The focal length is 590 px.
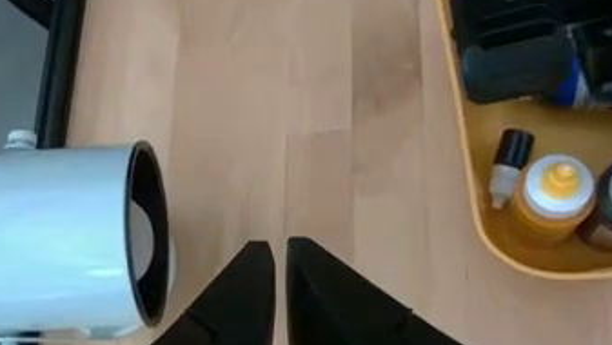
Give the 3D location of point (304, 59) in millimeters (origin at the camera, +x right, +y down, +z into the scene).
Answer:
(-3, -84, 438)

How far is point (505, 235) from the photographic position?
36.3 centimetres

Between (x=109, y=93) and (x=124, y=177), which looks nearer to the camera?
(x=124, y=177)

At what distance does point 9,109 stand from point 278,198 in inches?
55.65

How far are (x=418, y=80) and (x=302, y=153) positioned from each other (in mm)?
93

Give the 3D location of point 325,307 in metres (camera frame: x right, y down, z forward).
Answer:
(0.002, 0.018, 0.078)

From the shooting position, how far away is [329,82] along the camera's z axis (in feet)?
1.403

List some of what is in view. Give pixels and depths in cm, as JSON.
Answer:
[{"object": "big white cylinder", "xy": [13, 256], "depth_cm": 28.0}]

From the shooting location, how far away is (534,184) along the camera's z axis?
285 mm

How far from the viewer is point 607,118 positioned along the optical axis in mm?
374

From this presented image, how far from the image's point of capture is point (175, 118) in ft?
1.479

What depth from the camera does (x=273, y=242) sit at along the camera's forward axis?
1.328 feet

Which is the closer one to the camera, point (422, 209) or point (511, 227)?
point (511, 227)

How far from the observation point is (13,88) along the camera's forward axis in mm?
1573

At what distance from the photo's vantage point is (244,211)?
41.6cm

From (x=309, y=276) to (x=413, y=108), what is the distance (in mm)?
332

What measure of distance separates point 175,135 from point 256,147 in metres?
0.069

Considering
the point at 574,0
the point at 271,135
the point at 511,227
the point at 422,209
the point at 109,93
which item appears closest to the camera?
the point at 574,0
